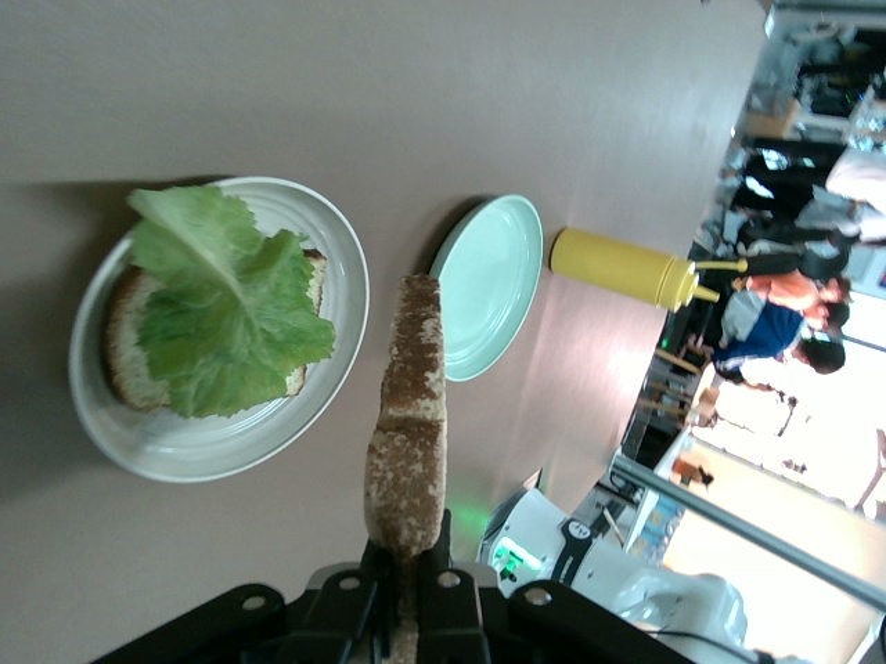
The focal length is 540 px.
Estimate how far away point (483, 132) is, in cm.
49.7
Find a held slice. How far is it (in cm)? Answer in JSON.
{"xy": [409, 415], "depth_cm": 14.5}
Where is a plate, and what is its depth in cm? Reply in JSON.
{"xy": [349, 263], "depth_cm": 39.5}
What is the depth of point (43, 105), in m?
0.236
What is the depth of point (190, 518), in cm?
38.6
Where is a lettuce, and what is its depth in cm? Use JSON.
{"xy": [222, 305], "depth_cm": 29.9}
